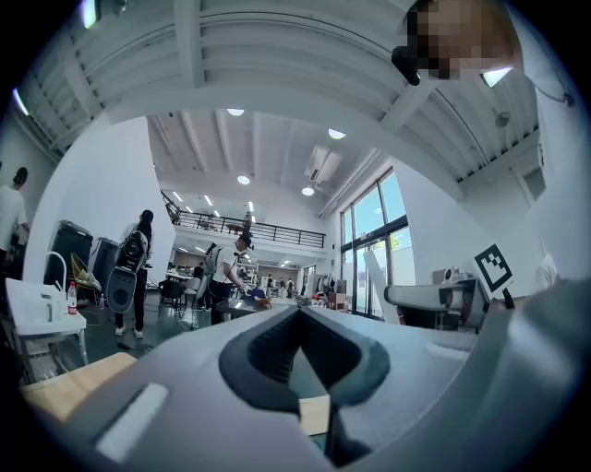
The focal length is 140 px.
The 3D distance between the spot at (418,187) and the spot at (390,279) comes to 2.35 m.
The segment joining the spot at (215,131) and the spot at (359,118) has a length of 5.94 m.
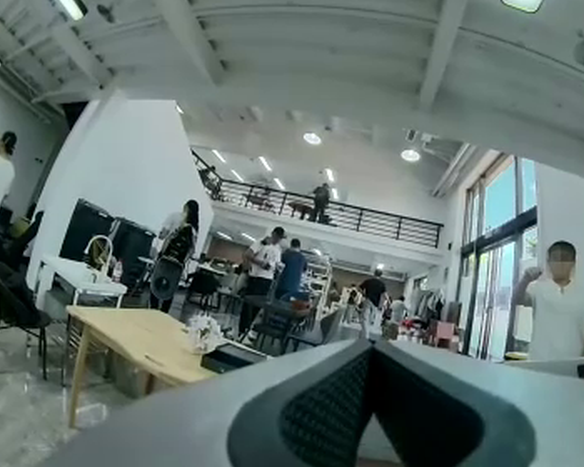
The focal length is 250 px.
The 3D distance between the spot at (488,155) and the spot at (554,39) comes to 4.36 m.
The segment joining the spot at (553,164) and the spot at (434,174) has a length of 4.77 m.
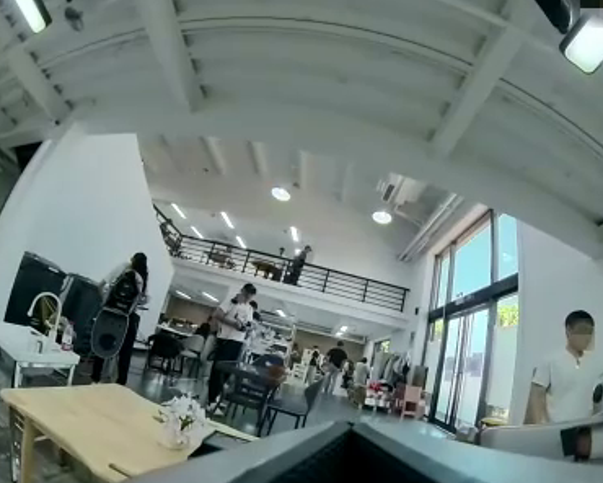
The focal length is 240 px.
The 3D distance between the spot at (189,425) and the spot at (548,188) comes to 2.78 m.
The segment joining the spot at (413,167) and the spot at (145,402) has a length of 2.23 m.
